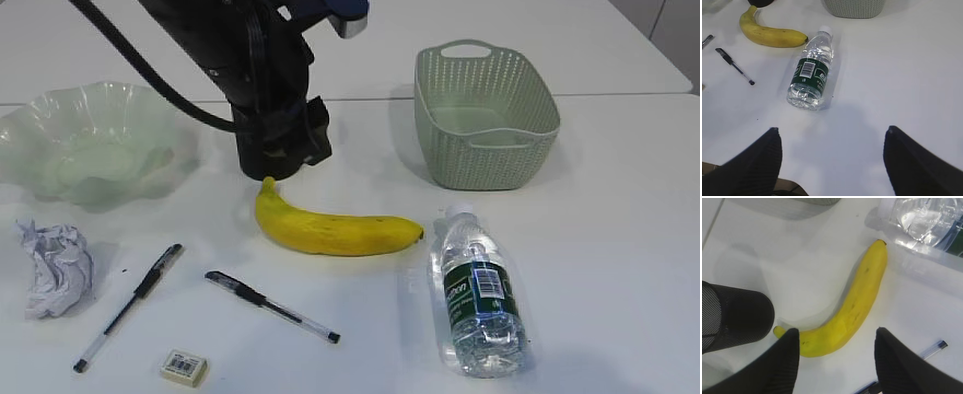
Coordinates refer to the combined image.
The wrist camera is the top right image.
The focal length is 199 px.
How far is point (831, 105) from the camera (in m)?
0.384
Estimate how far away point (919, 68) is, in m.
0.390
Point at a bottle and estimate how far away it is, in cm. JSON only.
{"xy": [811, 71], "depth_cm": 35.6}
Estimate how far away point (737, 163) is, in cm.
7.9
